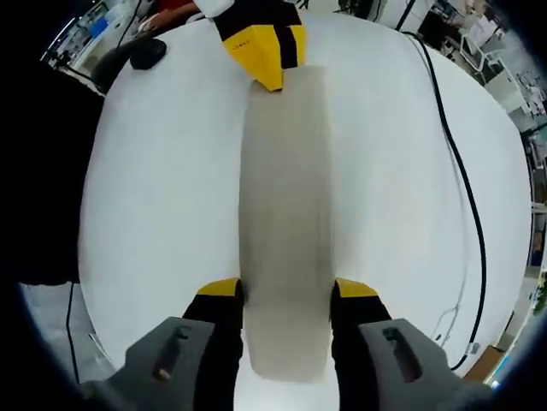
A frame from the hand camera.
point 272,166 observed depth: 10.7 cm.
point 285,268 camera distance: 9.7 cm.
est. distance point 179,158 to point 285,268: 13.3 cm.
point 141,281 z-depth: 13.3 cm.
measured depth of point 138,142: 15.1 cm.
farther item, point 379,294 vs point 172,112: Point 172,112.
